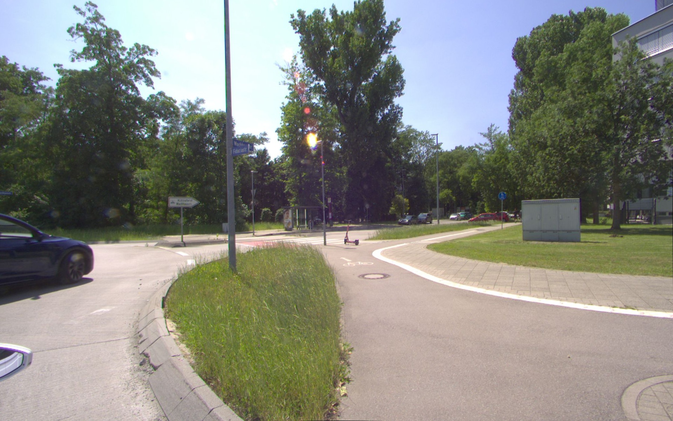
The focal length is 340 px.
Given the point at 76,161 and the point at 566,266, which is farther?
the point at 76,161

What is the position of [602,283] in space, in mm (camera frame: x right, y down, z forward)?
(4933, 1198, 6386)

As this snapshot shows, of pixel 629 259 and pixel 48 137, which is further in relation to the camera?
pixel 48 137

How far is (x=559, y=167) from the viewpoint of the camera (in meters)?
21.7

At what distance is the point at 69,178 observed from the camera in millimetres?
33320

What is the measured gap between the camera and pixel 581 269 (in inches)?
302

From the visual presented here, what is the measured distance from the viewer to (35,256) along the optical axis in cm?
670

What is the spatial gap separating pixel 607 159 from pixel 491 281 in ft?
58.3

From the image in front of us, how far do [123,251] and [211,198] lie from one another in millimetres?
20798

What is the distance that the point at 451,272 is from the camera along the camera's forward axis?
819 centimetres

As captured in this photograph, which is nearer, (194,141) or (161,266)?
(161,266)

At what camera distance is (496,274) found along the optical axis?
25.3ft

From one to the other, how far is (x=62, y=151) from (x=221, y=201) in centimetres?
1480

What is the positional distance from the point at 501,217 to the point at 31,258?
170 feet

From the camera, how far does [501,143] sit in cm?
4952

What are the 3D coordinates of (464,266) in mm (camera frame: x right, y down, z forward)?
(3309, 1227, 8906)

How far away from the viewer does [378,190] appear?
195 feet

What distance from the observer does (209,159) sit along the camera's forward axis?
1348 inches

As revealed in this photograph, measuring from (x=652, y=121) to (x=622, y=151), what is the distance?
2.06m

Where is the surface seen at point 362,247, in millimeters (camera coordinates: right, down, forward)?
(1137, 1331, 15485)

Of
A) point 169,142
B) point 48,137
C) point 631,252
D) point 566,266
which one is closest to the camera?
point 566,266

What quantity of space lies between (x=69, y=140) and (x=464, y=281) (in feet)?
119

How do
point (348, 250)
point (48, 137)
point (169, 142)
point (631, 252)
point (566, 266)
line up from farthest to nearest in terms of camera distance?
point (169, 142)
point (48, 137)
point (348, 250)
point (631, 252)
point (566, 266)
